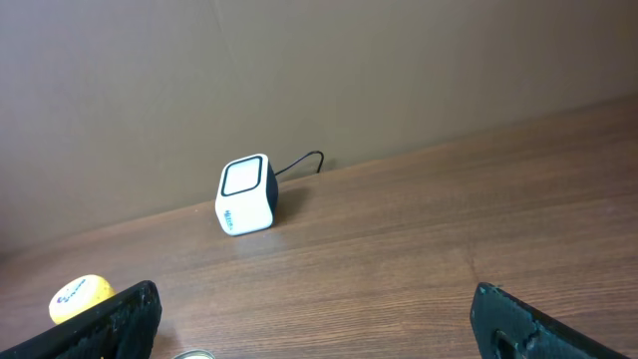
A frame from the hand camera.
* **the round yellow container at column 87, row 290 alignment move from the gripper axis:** Left: 243 mm and down: 177 mm.
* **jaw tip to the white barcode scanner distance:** 429 mm.
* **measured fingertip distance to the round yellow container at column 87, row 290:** 352 mm.
